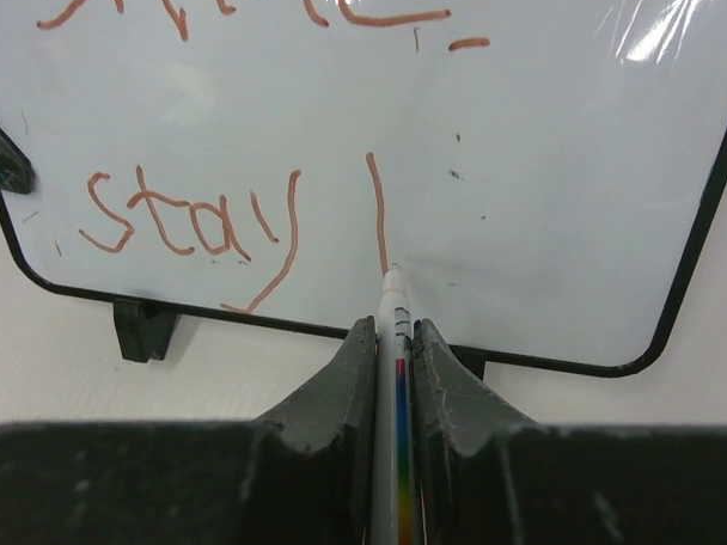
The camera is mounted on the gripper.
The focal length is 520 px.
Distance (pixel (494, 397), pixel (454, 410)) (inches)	0.4
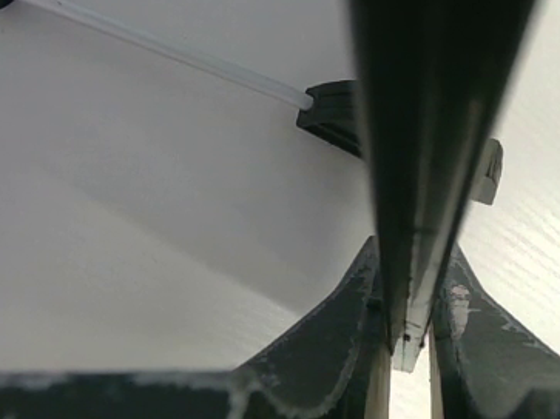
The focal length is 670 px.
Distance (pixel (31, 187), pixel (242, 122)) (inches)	2.3
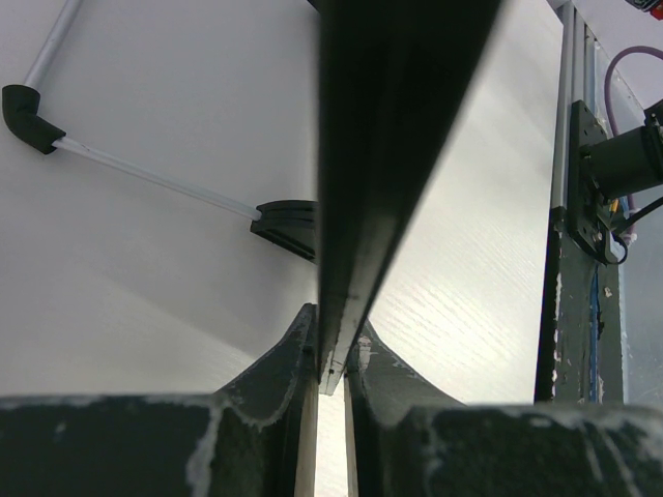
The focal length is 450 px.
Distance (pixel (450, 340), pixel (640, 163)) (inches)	11.5
